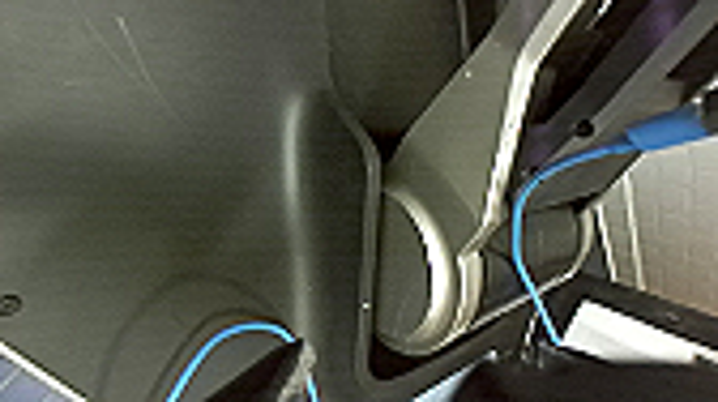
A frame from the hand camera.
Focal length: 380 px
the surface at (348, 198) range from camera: 9 inches.
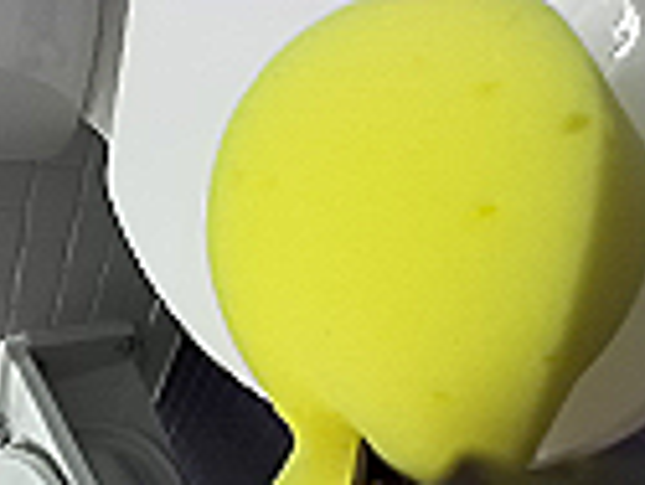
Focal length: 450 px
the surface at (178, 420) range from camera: 52 inches.
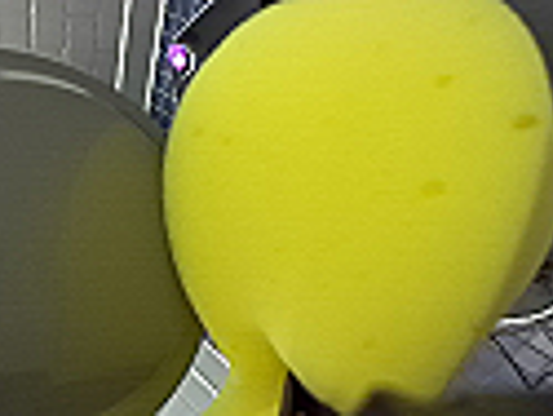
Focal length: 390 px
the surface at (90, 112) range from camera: 5 inches.
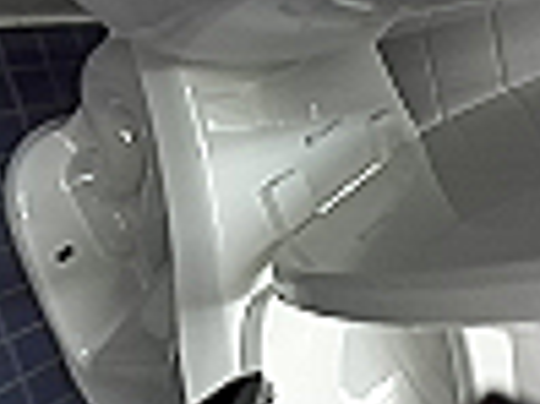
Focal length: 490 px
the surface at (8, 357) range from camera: 25 inches.
